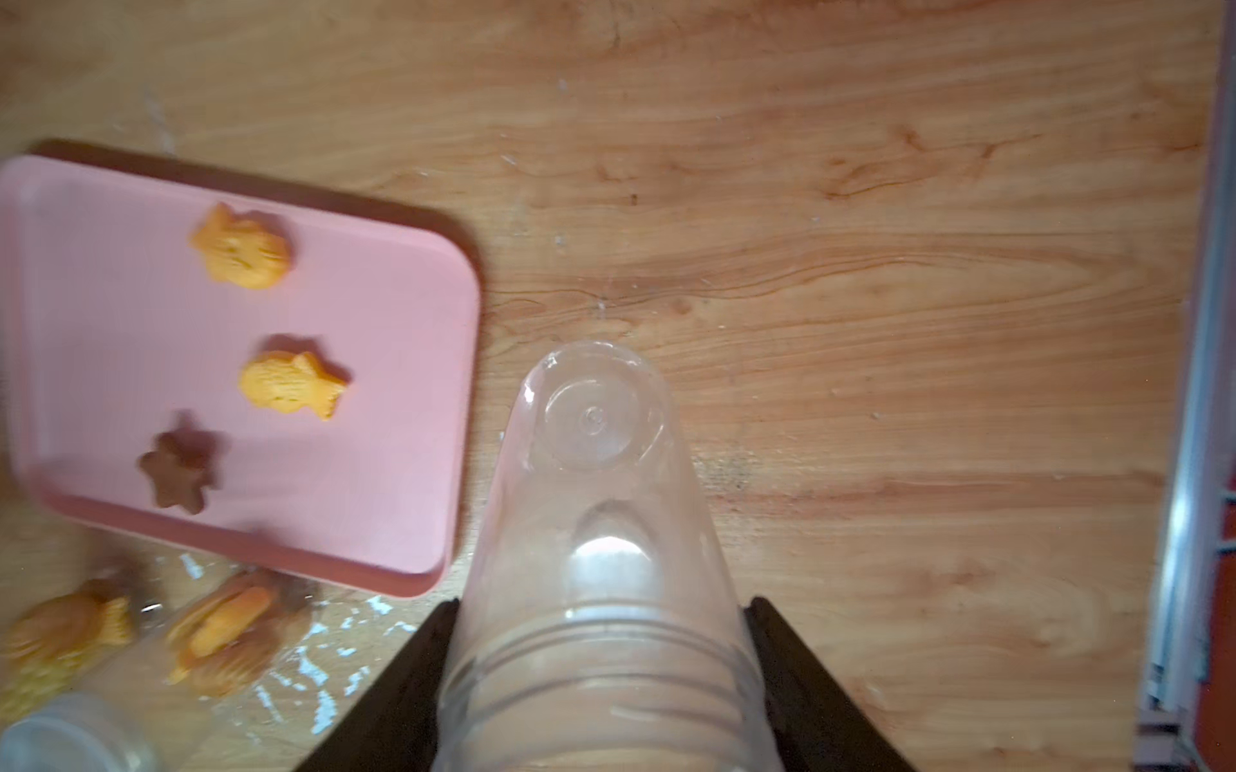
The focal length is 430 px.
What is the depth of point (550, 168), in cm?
24.2
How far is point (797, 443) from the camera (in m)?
0.257
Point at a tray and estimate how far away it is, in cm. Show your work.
Location: (131, 339)
Endpoints: (190, 547), (257, 199)
Span in pixels = sqrt((257 - 190)^2 + (547 - 199)^2) = 354 px
Real span ≈ 22.5 cm
Depth = focal length * real span / span in pixels = 430 * 22.5 / 354 = 27.3 cm
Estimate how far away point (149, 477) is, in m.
0.282
